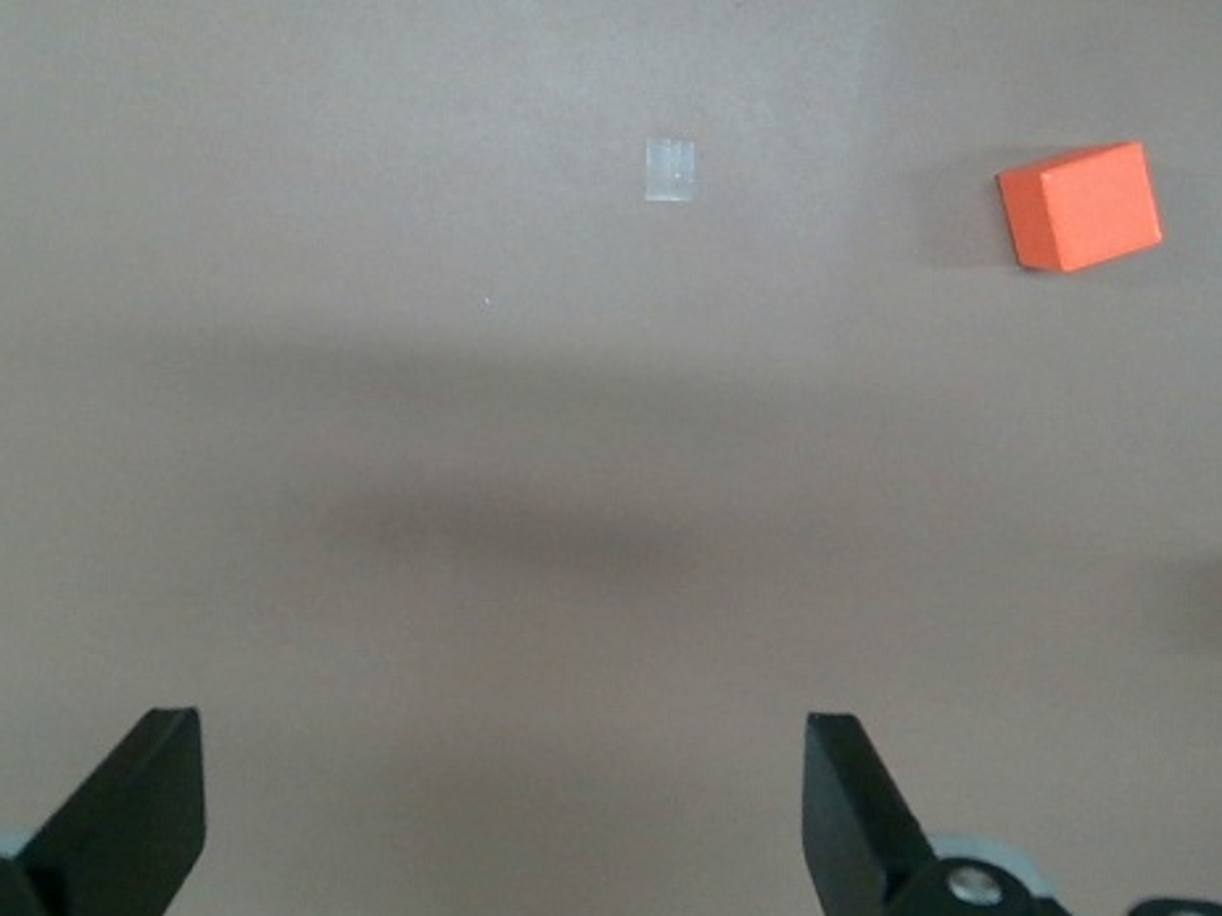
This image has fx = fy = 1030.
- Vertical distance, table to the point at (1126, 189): 4.8 centimetres.
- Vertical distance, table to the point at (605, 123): 0.0 centimetres.
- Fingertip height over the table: 36.8 centimetres.
